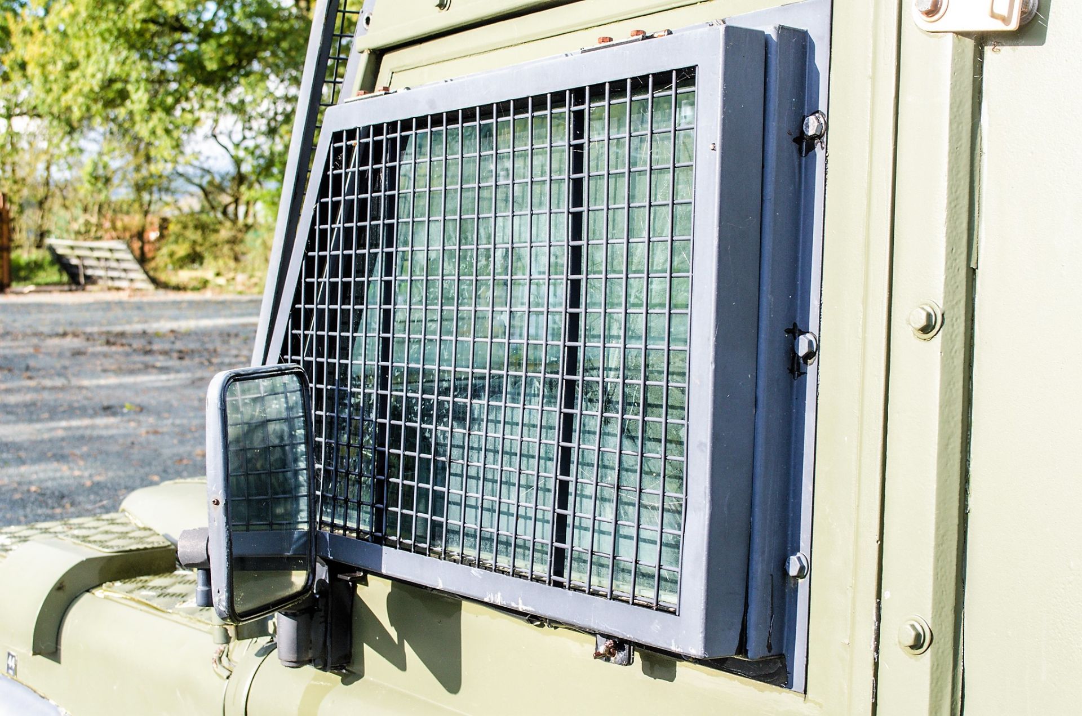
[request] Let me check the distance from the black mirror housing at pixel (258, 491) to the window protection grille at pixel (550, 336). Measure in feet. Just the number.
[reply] 1
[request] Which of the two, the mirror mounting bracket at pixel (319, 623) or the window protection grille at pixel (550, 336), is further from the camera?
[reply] mirror mounting bracket
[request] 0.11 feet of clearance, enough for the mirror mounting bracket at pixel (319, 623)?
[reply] nope
